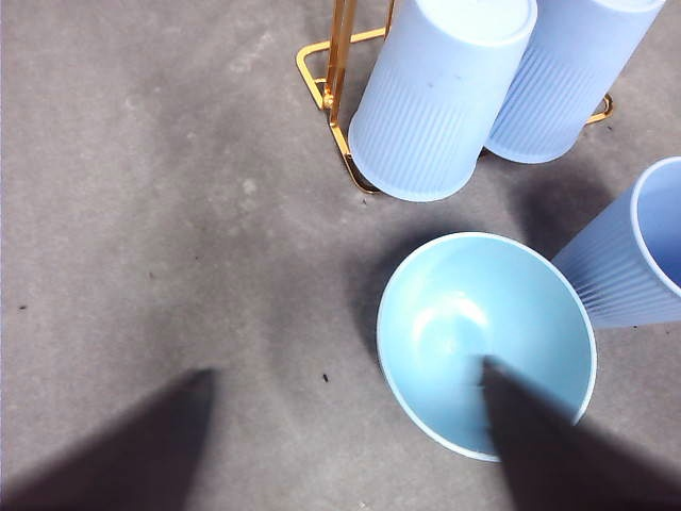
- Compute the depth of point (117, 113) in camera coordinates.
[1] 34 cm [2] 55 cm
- 1
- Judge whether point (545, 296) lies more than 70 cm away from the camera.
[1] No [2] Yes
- 1
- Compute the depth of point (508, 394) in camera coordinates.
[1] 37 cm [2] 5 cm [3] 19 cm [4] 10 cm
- 4
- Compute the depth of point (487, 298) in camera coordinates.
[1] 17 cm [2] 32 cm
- 2
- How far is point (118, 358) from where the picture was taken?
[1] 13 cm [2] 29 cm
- 2
